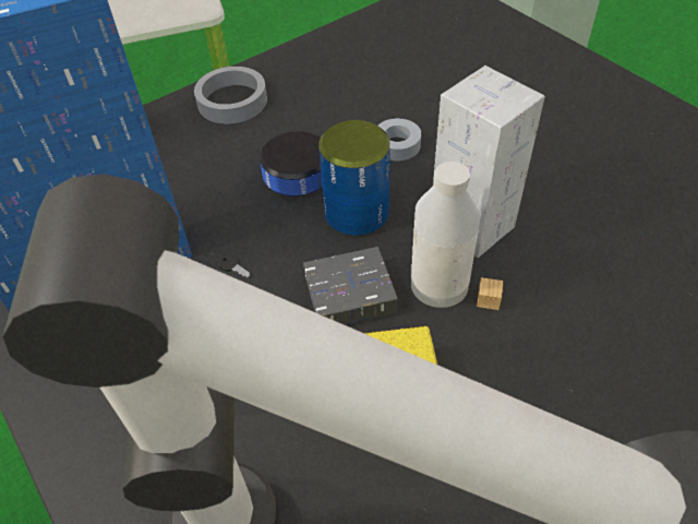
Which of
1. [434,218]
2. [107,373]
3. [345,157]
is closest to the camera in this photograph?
[107,373]

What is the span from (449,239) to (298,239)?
0.685ft

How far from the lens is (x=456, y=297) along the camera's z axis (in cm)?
67.6

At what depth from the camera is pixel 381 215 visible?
0.74 meters

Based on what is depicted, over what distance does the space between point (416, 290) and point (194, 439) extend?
0.35 meters

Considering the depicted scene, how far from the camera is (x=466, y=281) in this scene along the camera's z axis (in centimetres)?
66.7

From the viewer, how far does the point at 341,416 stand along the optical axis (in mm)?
292

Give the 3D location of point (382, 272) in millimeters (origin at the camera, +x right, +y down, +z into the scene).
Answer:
(34, 11, 683)

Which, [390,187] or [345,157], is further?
[390,187]

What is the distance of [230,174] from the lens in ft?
2.70

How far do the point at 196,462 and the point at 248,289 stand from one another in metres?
0.14

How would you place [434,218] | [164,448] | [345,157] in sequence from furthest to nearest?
[345,157], [434,218], [164,448]

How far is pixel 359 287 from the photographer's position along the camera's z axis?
2.203 feet

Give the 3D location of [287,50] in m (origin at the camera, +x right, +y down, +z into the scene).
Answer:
(-0.092, -0.315, 0.991)

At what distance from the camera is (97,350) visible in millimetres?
276

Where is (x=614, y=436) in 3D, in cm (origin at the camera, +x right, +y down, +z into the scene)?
(23.4, 15.3, 58.9)

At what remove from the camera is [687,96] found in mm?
2222

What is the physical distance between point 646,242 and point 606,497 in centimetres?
48.6

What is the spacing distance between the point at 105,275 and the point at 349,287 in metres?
0.42

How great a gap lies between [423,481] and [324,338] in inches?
12.73

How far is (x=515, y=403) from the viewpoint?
318mm

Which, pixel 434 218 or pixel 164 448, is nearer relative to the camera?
pixel 164 448

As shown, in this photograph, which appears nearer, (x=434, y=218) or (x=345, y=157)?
(x=434, y=218)
